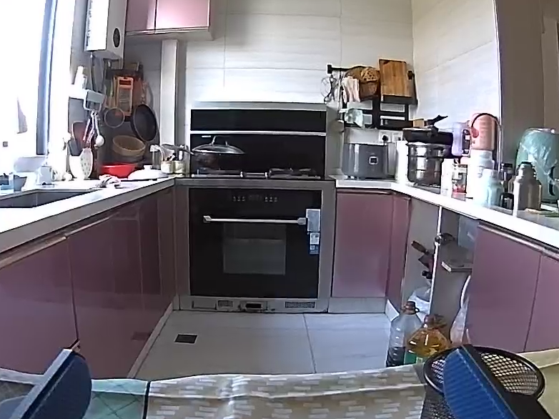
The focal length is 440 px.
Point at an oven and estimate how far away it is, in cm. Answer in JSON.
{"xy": [257, 249], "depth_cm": 251.5}
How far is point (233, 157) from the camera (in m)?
2.655
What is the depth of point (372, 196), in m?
2.452
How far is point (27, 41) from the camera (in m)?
1.907
